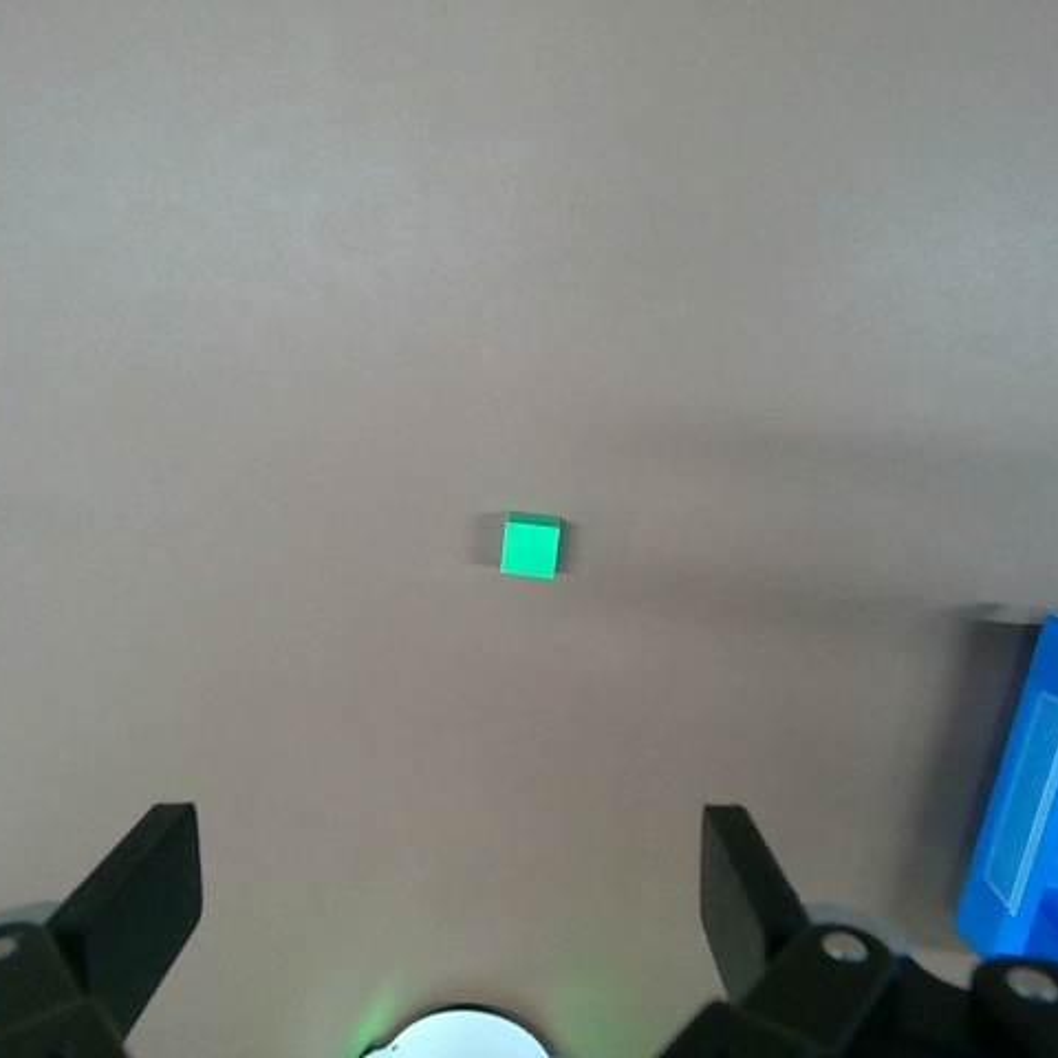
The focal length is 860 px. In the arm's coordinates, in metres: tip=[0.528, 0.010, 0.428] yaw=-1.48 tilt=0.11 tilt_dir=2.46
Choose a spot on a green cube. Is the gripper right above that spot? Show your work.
Green cube: at (532, 534)
Spot straight below the gripper: (539, 531)
Offset right in the picture ≈ -0.004 m
Offset up in the picture ≈ -0.002 m
Picture right, in the arm's axes = (cos(yaw), sin(yaw)) = (cos(-1.48), sin(-1.48)) = (0.091, -0.996)
Picture up, in the arm's axes = (-sin(yaw), cos(yaw)) = (0.996, 0.091)
Move = offset right × picture right + offset up × picture up = -0.004 × (0.091, -0.996) + (-0.002) × (0.996, 0.091) = (-0.002, 0.004) m
Goal = tip + move = (0.528, 0.010) + (-0.002, 0.004) = (0.526, 0.014) m
Distance to move = √((-0.002)² + 0.004²) = 0.004 m
Lined up (within 0.02 m)? 0.004 < 0.02, so yes
